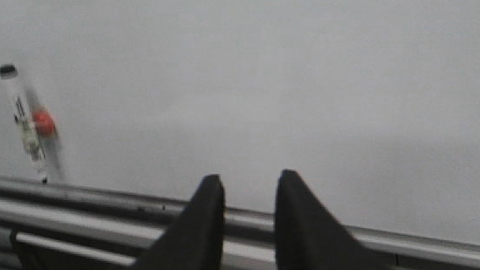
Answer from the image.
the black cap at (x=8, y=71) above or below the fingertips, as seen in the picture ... above
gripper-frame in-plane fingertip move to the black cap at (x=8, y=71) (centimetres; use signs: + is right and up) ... -22.2, -5.4
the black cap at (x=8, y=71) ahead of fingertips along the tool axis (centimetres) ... 28.2
